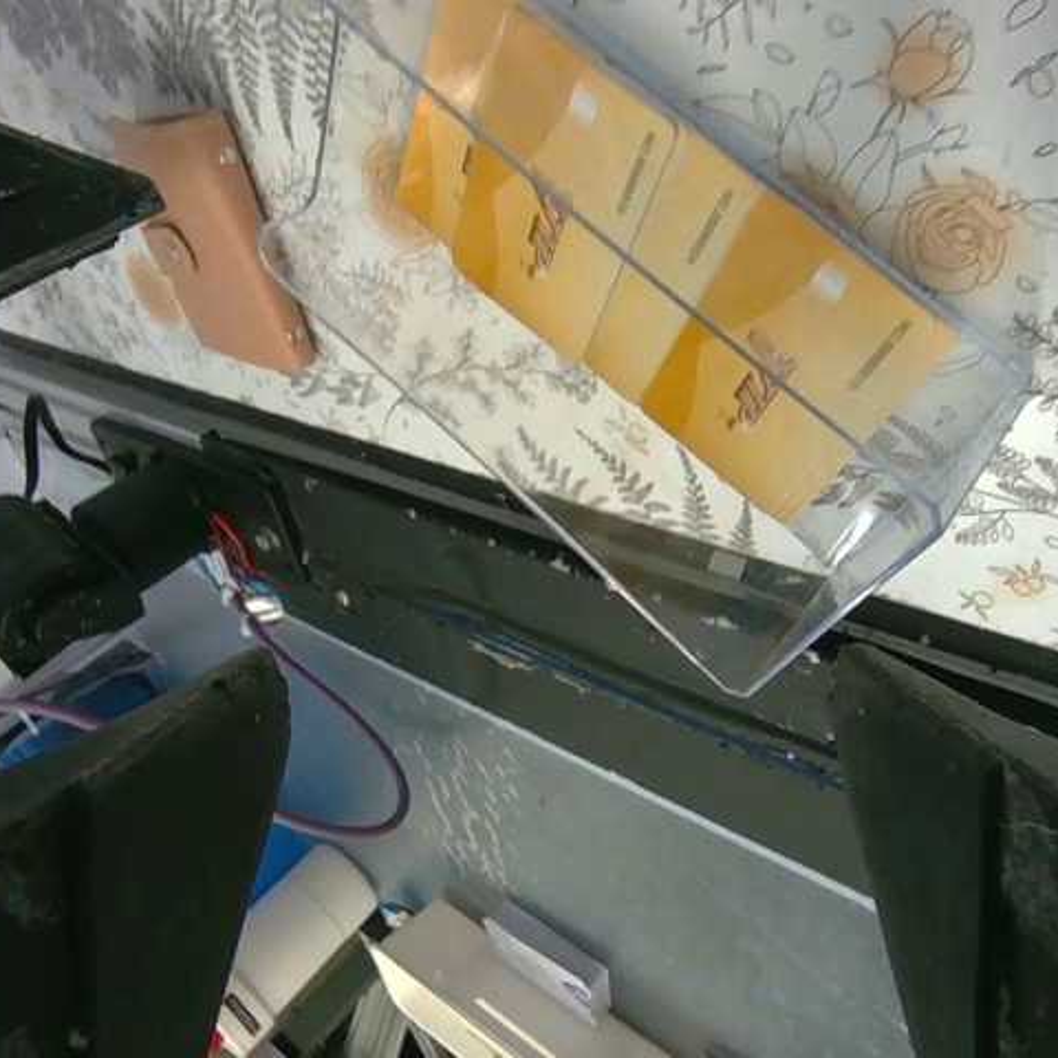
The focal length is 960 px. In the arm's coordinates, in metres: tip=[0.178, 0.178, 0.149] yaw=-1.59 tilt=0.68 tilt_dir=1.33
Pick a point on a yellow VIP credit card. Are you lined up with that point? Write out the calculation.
Yellow VIP credit card: pixel (849, 342)
Going straight down, the gripper lands at: (915, 309)
Offset right in the picture ≈ -0.014 m
Offset up in the picture ≈ -0.014 m
Picture right, in the arm's axes = (cos(yaw), sin(yaw)) = (cos(-1.59), sin(-1.59)) = (-0.019, -1.000)
Picture up, in the arm's axes = (-sin(yaw), cos(yaw)) = (1.000, -0.019)
Move = offset right × picture right + offset up × picture up = -0.014 × (-0.019, -1.000) + (-0.014) × (1.000, -0.019) = (-0.014, 0.014) m
Goal = tip + move = (0.178, 0.178) + (-0.014, 0.014) = (0.164, 0.192) m
Distance to move = √((-0.014)² + 0.014²) = 0.01980 m
Lined up (within 0.02 m)? 0.01980 < 0.02, so yes
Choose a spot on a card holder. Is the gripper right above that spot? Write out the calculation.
Card holder: pixel (181, 153)
Going straight down, the gripper lands at: (915, 309)
Offset right in the picture ≈ -0.287 m
Offset up in the picture ≈ -0.021 m, ignoring height (the point only appears above the landing spot because of the viewpoint)
Picture right, in the arm's axes = (cos(yaw), sin(yaw)) = (cos(-1.59), sin(-1.59)) = (-0.019, -1.000)
Picture up, in the arm's axes = (-sin(yaw), cos(yaw)) = (1.000, -0.019)
Move = offset right × picture right + offset up × picture up = -0.287 × (-0.019, -1.000) + (-0.021) × (1.000, -0.019) = (-0.016, 0.287) m
Goal = tip + move = (0.178, 0.178) + (-0.016, 0.287) = (0.162, 0.465) m
Distance to move = √((-0.016)² + 0.287²) = 0.287 m
Lined up (within 0.02 m)? 0.287 ≥ 0.02, so no
